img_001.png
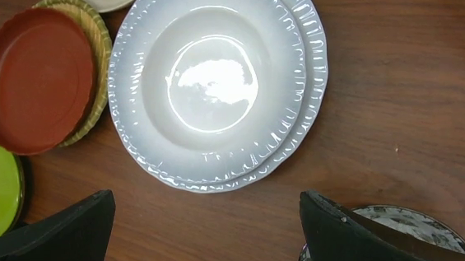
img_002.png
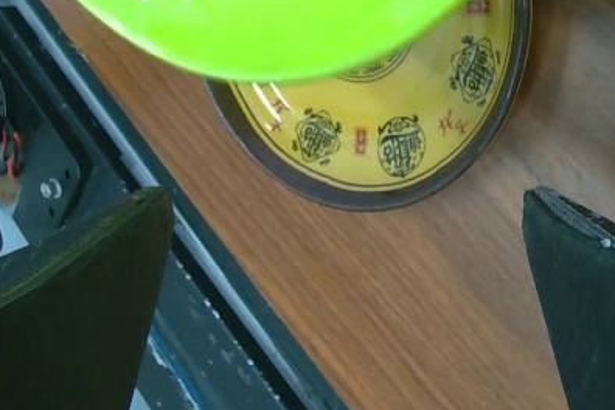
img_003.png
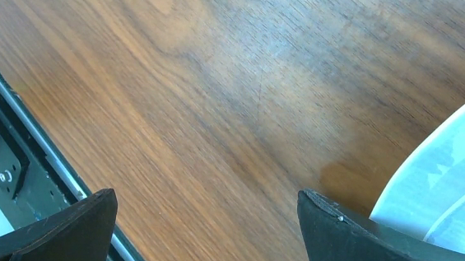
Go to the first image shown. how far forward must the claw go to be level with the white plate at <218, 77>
170 millimeters from the fingertips.

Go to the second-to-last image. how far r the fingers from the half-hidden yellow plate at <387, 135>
About 88 millimeters from the half-hidden yellow plate at <387, 135>.

